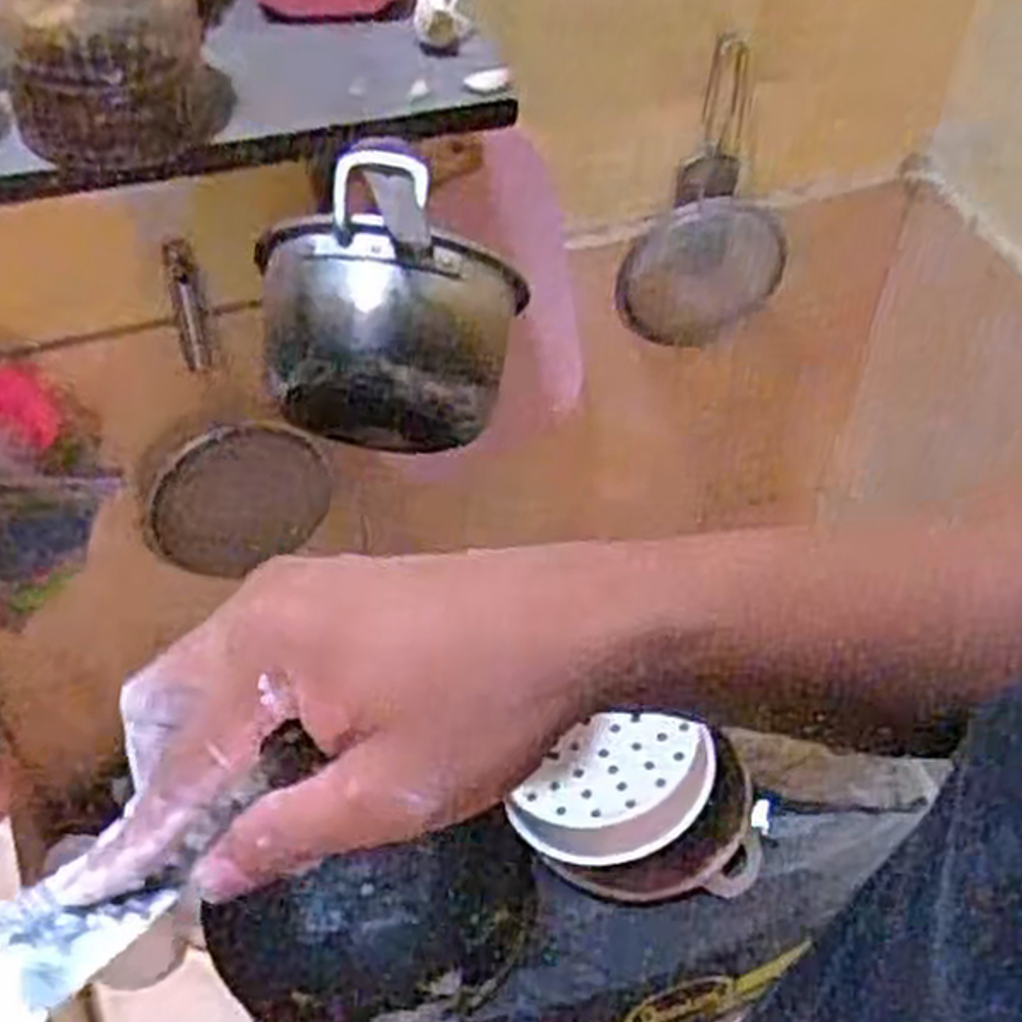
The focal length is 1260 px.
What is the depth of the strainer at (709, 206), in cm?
110.0
